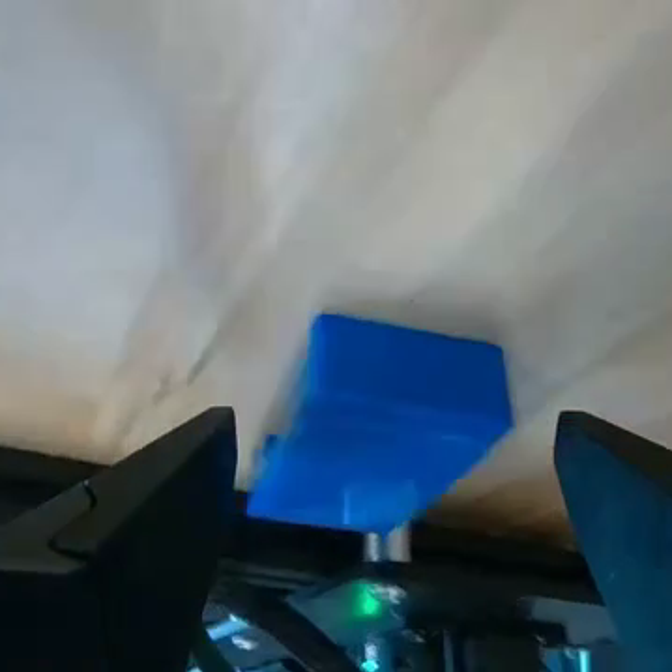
To land the fingertips on the small blue block @ (384, 425), translate the gripper 3 millimeters left, 9 millimeters up and 8 millimeters back.
